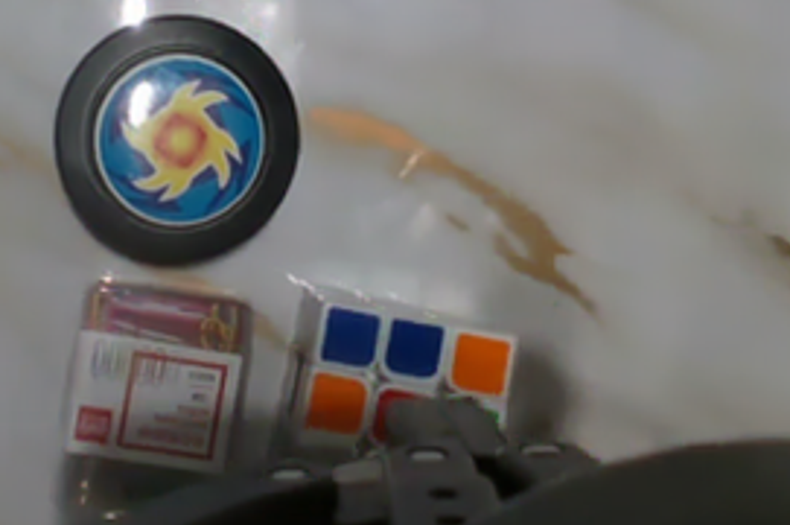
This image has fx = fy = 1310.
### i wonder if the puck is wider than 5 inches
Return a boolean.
False

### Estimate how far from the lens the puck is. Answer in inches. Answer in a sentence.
It's roughly 15.2 inches from the lens.

